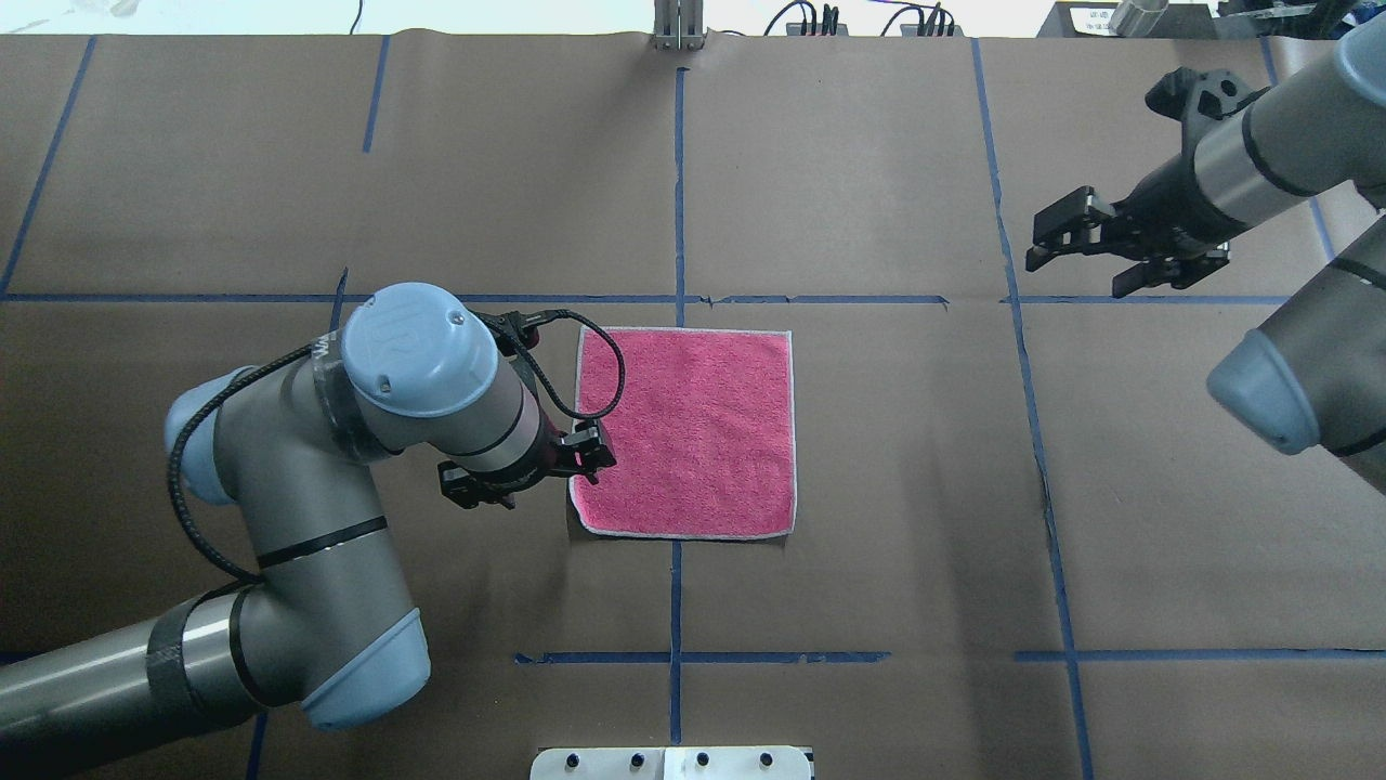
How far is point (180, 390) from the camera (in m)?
0.852
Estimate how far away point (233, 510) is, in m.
0.801
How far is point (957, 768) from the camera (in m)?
0.723
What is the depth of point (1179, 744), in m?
0.733
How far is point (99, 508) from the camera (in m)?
0.797
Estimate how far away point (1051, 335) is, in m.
0.886
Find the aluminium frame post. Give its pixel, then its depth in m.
(678, 23), 0.989 m
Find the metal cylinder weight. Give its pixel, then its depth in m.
(1132, 18), 1.079 m
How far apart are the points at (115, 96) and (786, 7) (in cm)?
93.9
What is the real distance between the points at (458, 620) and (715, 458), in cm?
31.1
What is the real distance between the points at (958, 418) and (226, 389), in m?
0.701
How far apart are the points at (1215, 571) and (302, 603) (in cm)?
84.8
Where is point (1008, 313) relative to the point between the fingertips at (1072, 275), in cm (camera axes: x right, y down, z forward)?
1.7, 1.7, 18.6
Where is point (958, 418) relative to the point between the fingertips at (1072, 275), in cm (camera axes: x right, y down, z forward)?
-5.7, 13.9, 14.2
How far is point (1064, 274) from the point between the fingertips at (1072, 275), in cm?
23.0
